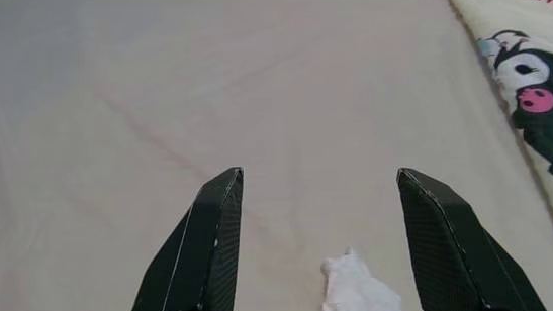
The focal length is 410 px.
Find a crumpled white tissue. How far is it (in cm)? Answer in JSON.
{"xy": [358, 302], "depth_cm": 38.4}
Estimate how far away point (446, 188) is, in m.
0.096
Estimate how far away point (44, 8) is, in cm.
85.3
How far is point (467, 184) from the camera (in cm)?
48.7
